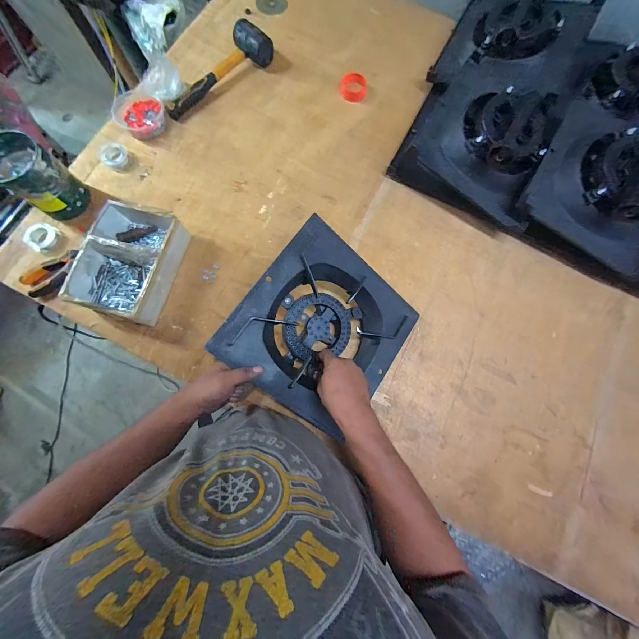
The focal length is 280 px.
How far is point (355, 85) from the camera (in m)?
0.708
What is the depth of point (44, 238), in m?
0.591
